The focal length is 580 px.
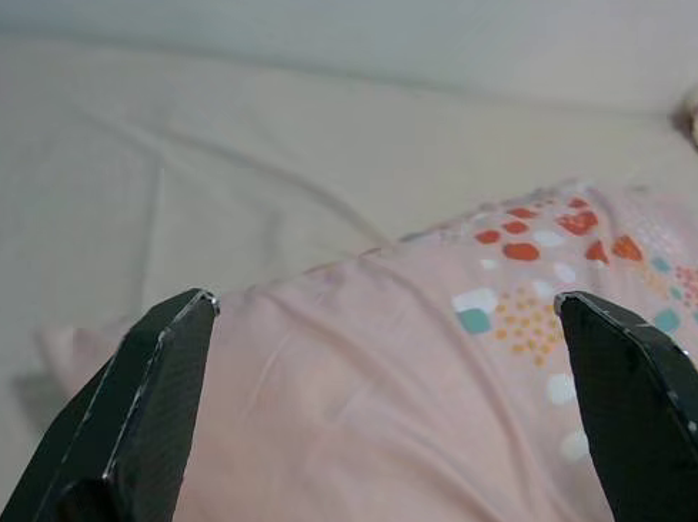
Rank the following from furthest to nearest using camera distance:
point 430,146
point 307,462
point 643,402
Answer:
point 430,146, point 307,462, point 643,402

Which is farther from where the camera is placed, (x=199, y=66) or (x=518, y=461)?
(x=199, y=66)

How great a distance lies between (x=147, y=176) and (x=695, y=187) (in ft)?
2.621

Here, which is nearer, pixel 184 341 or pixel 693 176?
pixel 184 341

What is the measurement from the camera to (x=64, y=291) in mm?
544

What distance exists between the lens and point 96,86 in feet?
2.570

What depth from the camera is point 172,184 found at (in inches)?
26.44

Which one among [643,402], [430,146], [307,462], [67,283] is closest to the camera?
[643,402]

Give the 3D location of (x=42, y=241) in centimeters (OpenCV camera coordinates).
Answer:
(-30.8, -1.9, 58.2)

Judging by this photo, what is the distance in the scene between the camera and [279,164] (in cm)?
73.0

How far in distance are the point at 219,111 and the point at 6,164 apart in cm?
26.7

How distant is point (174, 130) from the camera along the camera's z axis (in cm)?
74.4

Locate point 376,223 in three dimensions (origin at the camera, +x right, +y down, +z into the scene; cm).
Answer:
(3.2, -4.5, 68.7)

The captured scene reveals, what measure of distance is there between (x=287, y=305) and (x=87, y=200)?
36.1 centimetres

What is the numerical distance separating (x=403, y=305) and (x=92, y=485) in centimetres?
32.3

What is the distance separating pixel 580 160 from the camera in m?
0.867

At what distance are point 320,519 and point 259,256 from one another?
0.358 meters

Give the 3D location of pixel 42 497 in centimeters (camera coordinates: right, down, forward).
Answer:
(-3.4, 2.6, 6.5)

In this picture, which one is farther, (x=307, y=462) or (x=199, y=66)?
(x=199, y=66)

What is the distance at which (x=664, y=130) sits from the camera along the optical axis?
994 mm

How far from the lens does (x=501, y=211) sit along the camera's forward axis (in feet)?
1.664

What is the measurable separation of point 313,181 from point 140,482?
0.657m

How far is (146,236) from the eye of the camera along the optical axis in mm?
610
